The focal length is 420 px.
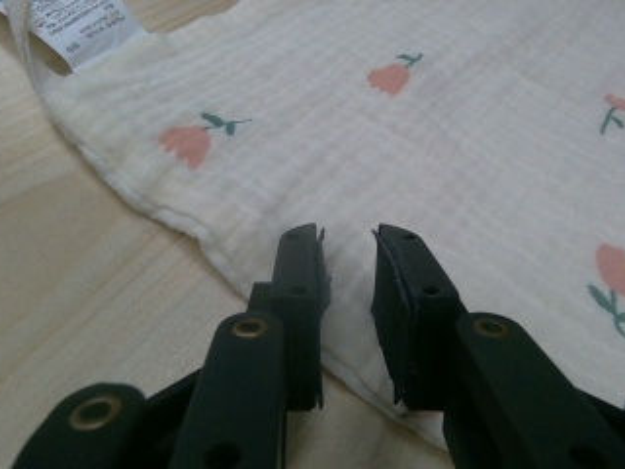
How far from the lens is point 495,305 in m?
0.105

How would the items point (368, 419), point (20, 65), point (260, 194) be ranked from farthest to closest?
1. point (20, 65)
2. point (260, 194)
3. point (368, 419)

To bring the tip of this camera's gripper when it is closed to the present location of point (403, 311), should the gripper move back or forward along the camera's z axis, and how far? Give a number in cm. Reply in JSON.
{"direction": "back", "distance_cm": 3.8}

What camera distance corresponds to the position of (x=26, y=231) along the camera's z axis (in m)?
0.109

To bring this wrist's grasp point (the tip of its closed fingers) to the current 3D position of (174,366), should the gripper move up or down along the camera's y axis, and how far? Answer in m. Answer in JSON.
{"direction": "down", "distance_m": 0.024}

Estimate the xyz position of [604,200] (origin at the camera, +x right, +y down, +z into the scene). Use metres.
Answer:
(0.098, -0.011, 0.142)

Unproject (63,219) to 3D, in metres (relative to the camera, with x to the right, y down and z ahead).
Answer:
(-0.067, -0.004, 0.112)

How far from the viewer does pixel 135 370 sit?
97 millimetres

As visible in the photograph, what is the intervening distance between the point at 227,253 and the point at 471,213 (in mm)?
73

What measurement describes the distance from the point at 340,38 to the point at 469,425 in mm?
151

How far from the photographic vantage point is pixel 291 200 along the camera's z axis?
0.369ft

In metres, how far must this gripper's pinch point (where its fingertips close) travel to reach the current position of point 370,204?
0.018

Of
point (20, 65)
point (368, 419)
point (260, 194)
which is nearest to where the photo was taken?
point (368, 419)

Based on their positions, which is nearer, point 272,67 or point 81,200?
point 81,200

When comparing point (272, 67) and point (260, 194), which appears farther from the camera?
point (272, 67)

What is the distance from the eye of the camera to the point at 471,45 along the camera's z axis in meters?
0.180

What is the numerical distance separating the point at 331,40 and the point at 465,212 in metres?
0.091

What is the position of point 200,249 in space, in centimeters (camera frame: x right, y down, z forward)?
(-2.7, 0.4, 10.2)

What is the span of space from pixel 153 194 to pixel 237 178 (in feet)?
0.073

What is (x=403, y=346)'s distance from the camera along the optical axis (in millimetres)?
75

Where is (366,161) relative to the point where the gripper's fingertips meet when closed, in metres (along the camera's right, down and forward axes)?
(0.008, -0.029, 0.016)

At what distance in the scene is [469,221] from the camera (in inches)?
4.83

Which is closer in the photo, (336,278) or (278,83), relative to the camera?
(336,278)

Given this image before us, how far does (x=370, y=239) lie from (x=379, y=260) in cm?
2.0

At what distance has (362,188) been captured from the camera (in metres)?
0.122

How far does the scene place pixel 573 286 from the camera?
4.50 inches

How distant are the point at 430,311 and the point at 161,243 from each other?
0.245 feet
